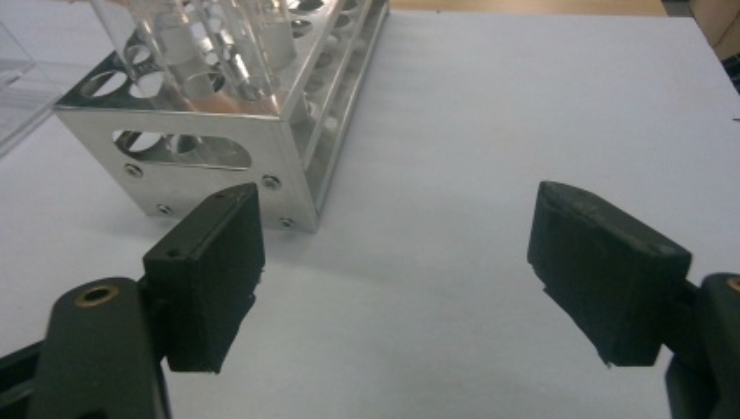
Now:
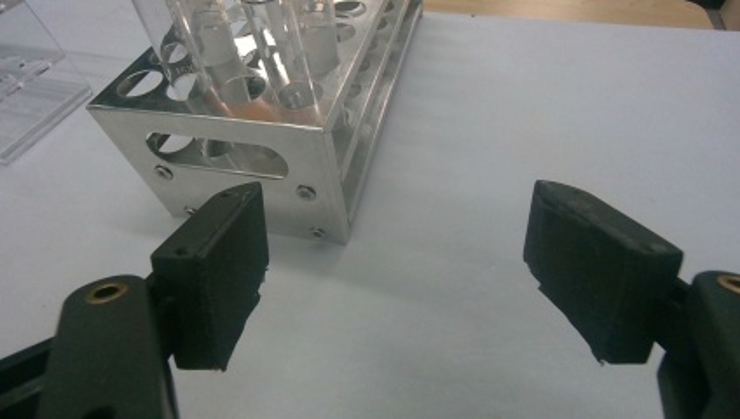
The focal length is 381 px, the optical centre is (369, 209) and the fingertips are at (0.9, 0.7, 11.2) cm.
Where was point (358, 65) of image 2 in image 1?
[316, 58]
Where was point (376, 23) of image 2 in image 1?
[333, 19]
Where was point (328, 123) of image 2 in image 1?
[285, 111]
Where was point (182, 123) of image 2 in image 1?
[146, 119]
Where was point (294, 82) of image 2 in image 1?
[252, 76]
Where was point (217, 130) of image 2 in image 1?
[180, 124]
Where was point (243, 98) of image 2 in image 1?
[204, 93]
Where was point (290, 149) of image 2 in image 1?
[251, 139]
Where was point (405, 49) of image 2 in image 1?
[372, 46]
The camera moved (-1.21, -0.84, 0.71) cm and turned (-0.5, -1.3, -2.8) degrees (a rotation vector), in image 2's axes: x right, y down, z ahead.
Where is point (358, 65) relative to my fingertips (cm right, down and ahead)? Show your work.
Match in image 1: (316, 58)
Lens distortion: small
Corrected for the turn = (316, 58) rotated by (0.5, 1.3, 2.8) degrees = (332, 52)
Disparity in x = 332 − 358 = -26 px
Pixels from centre = 332 − 369 = -37 px
Depth = (focal length × move right − pixels from centre × move ahead) / disparity = (381 × (-1.21) − (-37) × 0.71) / (-26) = (-461.01 − (-26.27)) / (-26) = -434.74 / (-26) = 16.7 cm
Right of the camera = (x − centre x) × depth / focal length = (358 − 369) × 16.7 / 381 = -0.5 cm
Down from the camera = (y − centre y) × depth / focal length = (65 − 209) × 16.7 / 381 = -6.3 cm
Offset = (right, down, depth) − fingertips = (-0.5, -6.3, 16.7) − (0.9, 0.7, 11.2) = (-1.4, -7.0, 5.5) cm
Between the fingers? no
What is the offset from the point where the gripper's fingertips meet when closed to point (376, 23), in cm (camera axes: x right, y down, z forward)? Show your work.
Match in image 1: (333, 19)
Lens distortion: small
Corrected for the turn = (333, 19) rotated by (0.5, 1.3, 2.8) degrees = (351, 14)
Disparity in x = 351 − 376 = -25 px
Pixels from centre = 351 − 369 = -18 px
Depth = (focal length × move right − pixels from centre × move ahead) / disparity = (381 × (-1.21) − (-18) × 0.71) / (-25) = (-461.01 − (-12.78)) / (-25) = -448.23 / (-25) = 17.9 cm
Right of the camera = (x − centre x) × depth / focal length = (376 − 369) × 17.9 / 381 = 0.3 cm
Down from the camera = (y − centre y) × depth / focal length = (23 − 209) × 17.9 / 381 = -8.7 cm
Offset = (right, down, depth) − fingertips = (0.3, -8.7, 17.9) − (0.9, 0.7, 11.2) = (-0.6, -9.4, 6.7) cm
Between the fingers? no
